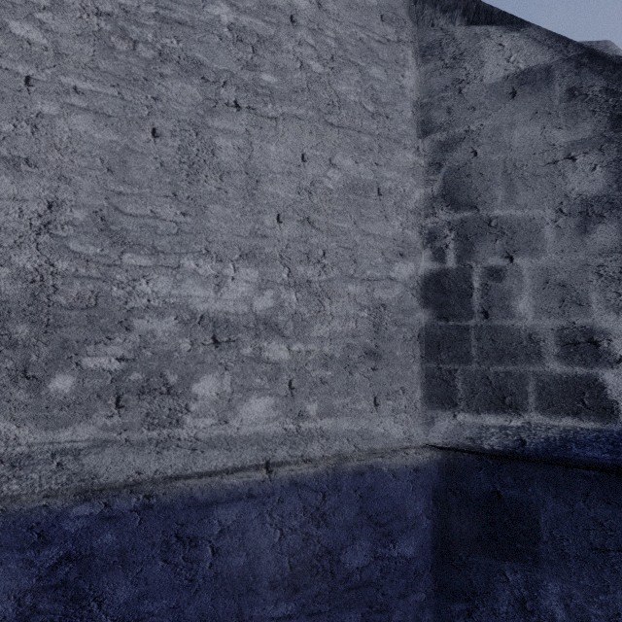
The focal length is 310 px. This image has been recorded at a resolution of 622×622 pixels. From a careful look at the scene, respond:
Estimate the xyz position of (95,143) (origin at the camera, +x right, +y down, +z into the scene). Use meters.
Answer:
(-1.25, -0.98, 1.81)

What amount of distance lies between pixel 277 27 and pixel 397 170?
1391 millimetres

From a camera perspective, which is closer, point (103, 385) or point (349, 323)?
point (103, 385)

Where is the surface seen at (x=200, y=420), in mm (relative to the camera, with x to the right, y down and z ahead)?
(-650, 644, 1832)

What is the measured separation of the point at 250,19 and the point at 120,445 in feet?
9.71

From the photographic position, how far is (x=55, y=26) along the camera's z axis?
1.81 m

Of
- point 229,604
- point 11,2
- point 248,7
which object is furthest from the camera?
point 248,7

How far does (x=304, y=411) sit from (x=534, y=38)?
3313mm

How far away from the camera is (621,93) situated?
2164 millimetres

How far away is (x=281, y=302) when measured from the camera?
2.09 m

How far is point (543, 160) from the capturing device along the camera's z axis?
231 cm

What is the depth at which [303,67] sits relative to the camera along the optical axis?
2.38 meters

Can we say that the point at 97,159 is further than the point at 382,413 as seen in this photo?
No

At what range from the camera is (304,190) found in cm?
225

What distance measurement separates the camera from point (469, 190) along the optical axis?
249 centimetres

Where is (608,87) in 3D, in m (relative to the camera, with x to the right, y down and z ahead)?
(2.10, -1.58, 2.20)

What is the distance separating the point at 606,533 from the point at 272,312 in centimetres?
238

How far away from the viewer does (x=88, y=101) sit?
1826 mm

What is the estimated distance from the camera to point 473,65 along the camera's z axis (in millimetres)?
2584

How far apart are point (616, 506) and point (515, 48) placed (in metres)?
3.29

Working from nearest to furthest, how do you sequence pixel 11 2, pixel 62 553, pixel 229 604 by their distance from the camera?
pixel 62 553 < pixel 229 604 < pixel 11 2

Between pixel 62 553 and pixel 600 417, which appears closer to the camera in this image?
pixel 62 553

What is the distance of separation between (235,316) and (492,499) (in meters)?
2.07
